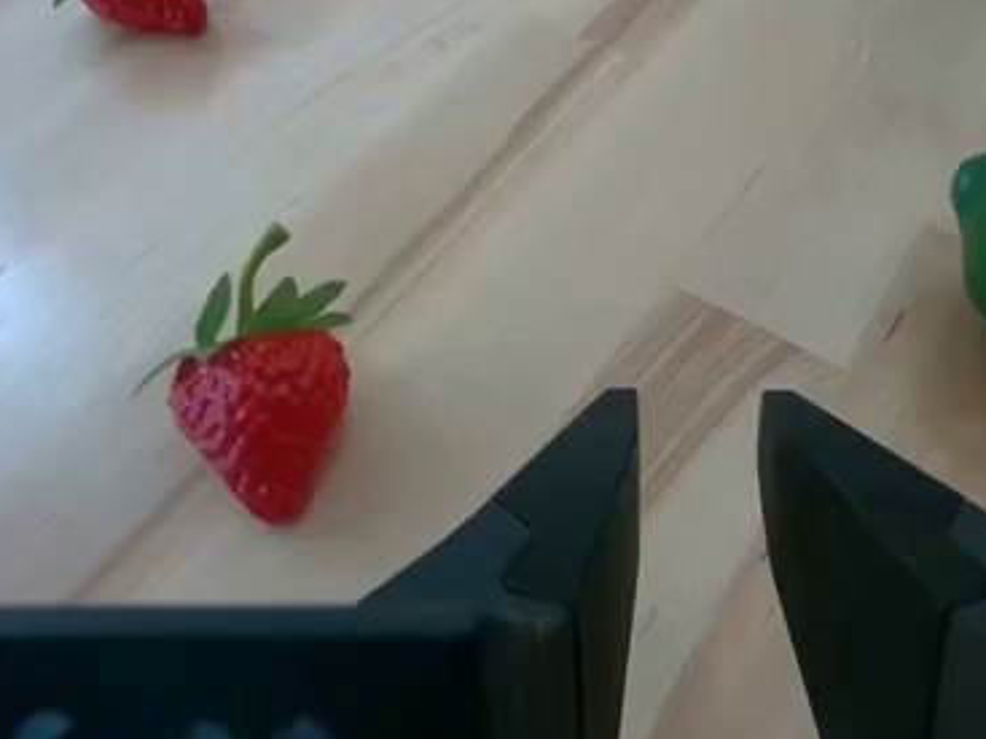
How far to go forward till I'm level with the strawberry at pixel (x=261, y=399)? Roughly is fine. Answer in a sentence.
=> For the fingertips to be even with the strawberry at pixel (x=261, y=399), the arm must advance 4 cm.
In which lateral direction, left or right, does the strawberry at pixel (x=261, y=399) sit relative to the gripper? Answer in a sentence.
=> For alignment with the strawberry at pixel (x=261, y=399), the direction of travel is left.
